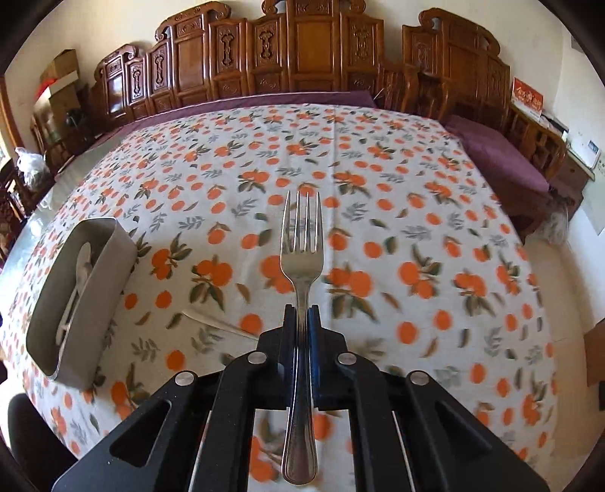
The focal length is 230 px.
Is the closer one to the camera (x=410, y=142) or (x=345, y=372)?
(x=345, y=372)

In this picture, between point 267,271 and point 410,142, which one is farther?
point 410,142

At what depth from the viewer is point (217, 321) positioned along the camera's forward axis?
0.197 m

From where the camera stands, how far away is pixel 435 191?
11.67 inches

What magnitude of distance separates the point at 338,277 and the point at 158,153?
485 mm

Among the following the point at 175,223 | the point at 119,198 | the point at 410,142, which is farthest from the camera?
the point at 410,142

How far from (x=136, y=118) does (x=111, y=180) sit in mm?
1276

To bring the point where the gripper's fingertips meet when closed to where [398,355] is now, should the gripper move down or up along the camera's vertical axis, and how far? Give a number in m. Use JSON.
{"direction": "down", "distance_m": 0.048}

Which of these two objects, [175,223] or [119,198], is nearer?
[175,223]

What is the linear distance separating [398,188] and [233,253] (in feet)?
0.768

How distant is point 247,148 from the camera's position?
1.250ft

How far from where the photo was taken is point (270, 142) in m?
0.389

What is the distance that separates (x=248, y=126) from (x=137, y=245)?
34.7 centimetres

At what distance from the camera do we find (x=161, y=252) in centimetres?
24.8

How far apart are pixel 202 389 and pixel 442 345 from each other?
197 millimetres

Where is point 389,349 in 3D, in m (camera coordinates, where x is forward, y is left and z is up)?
(0.175, -0.074, -0.079)

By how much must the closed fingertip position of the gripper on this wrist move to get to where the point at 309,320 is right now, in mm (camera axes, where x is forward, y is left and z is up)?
(-21, -3, 5)

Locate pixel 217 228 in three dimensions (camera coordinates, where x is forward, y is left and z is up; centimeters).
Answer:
(26.5, 10.0, 3.2)

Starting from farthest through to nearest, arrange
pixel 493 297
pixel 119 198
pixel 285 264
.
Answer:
pixel 119 198 > pixel 493 297 > pixel 285 264

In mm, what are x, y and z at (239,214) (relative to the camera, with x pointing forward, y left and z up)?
(278, 76, 51)

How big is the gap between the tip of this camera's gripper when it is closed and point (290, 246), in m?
0.047

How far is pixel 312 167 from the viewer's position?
13.06 inches

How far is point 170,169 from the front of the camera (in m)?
0.366

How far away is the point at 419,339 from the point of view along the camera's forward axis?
0.582 ft

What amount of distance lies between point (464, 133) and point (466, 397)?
0.938 m

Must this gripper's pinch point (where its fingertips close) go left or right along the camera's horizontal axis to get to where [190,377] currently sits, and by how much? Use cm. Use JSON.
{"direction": "left", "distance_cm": 3.9}

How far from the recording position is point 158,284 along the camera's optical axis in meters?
0.221
